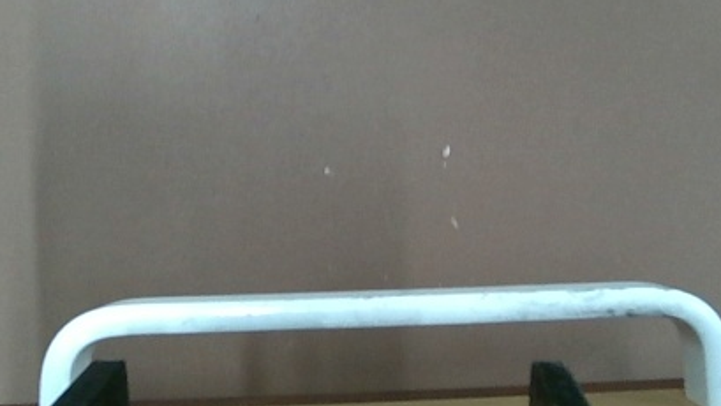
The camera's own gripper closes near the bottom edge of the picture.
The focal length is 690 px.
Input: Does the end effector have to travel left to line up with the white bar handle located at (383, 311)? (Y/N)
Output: N.
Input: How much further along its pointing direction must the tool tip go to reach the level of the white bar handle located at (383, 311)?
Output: 1.0cm.
